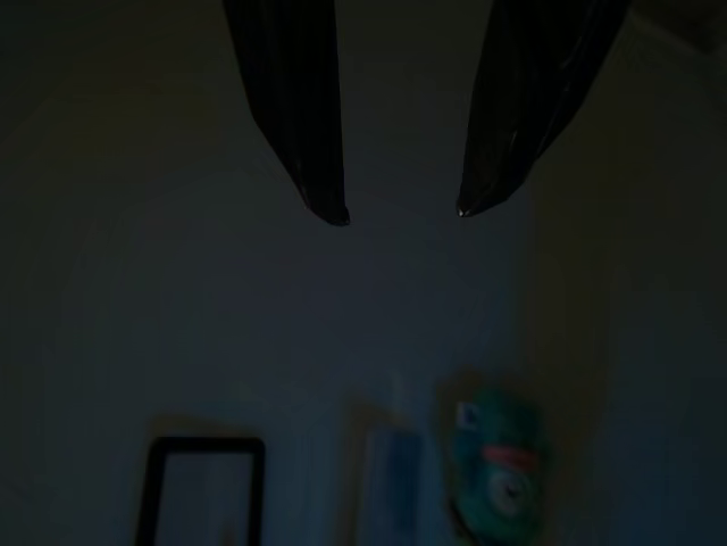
From the viewpoint of this photo, the point at x=460, y=418 is 29.9 centimeters away.
From the viewpoint of this photo, the point at x=364, y=423 is 29.4 centimeters away.
From the viewpoint of this photo, the point at x=264, y=524 is 24.9 centimeters away.
